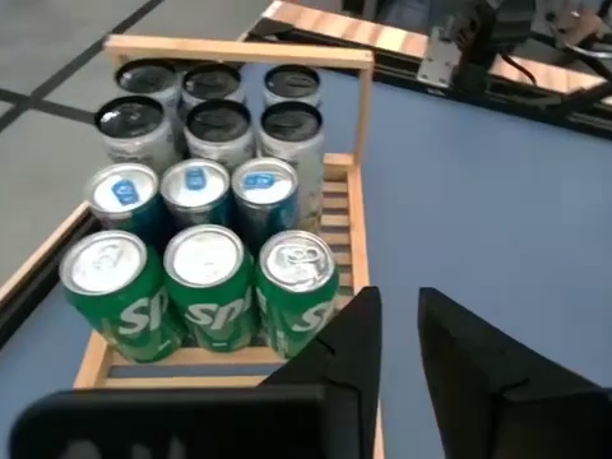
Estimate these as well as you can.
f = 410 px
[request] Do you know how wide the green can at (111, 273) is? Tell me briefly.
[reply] For the green can at (111, 273), the width is 2.7 inches.
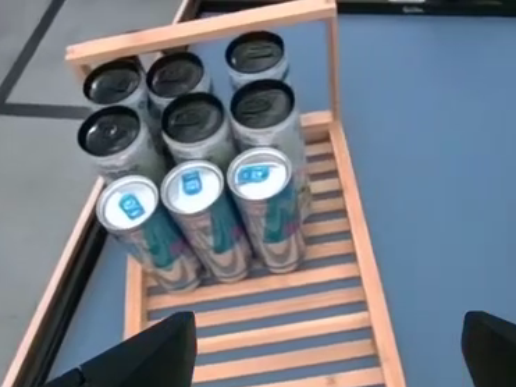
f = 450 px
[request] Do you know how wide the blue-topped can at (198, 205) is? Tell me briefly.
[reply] For the blue-topped can at (198, 205), the width is 1.9 inches.
